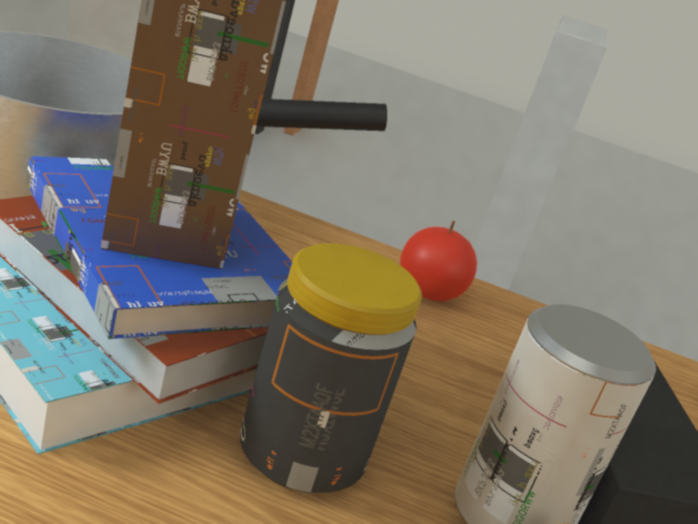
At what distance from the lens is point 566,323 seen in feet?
1.415

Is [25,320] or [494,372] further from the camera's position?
[494,372]

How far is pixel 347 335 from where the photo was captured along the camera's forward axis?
407mm

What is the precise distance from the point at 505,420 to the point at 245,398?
0.159 metres

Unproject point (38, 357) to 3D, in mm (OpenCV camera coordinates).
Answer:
(-157, 48, 438)

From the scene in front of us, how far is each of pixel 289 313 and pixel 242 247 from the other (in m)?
0.107

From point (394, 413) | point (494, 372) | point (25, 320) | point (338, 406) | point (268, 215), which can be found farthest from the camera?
point (268, 215)

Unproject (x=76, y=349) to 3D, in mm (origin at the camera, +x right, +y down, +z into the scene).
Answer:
(-143, 46, 452)

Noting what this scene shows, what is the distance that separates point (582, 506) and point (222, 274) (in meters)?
0.226

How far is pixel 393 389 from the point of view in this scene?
43.9 centimetres

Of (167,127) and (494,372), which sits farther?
(494,372)

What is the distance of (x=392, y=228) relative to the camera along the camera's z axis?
296.0 cm

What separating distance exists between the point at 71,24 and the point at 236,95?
2.433 meters

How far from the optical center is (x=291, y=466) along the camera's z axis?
43.8 cm

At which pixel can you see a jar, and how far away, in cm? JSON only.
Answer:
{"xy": [329, 367], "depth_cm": 41.1}

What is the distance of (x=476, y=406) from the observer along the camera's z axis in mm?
570

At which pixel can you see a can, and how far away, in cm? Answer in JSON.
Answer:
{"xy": [554, 419], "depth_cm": 41.4}

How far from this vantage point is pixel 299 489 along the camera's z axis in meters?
0.444

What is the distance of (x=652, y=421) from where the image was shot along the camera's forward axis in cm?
50.2
